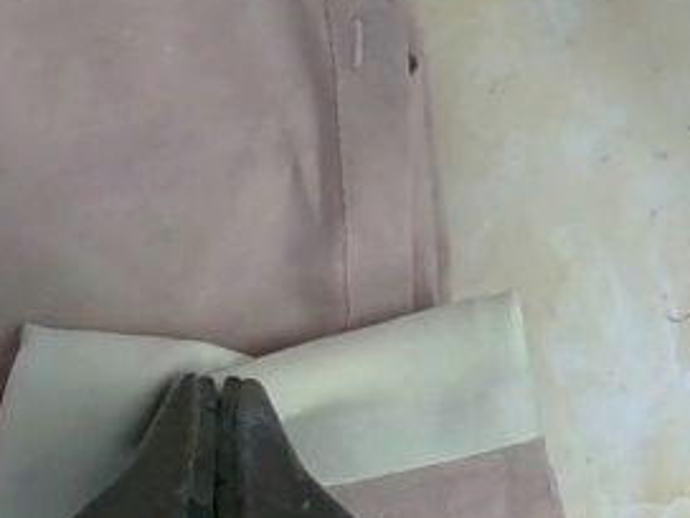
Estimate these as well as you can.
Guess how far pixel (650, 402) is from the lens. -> 20.7 cm.
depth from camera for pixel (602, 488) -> 20.1 cm.
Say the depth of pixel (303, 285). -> 16.5 cm.
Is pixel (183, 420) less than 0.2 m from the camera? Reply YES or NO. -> YES.
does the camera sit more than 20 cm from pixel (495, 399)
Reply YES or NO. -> NO.
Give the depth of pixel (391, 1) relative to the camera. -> 17.8 cm.
